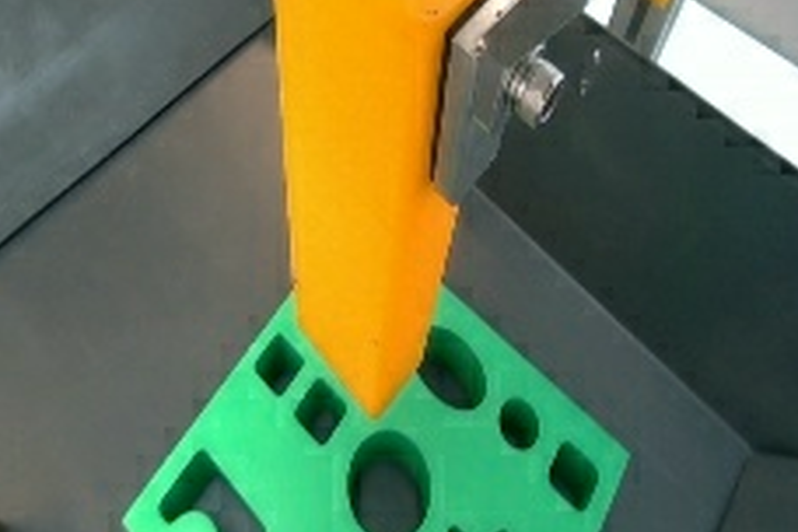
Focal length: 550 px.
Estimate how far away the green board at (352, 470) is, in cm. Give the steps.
Actual span ~ 29.5 cm
Endpoints: (159, 470), (621, 470)
Span in the image = 621 - 159 = 462 px
Depth = focal length * actual span / span in the image = 550 * 29.5 / 462 = 35.1 cm
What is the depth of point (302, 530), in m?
0.332
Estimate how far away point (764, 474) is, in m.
0.372
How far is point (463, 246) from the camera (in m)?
0.475
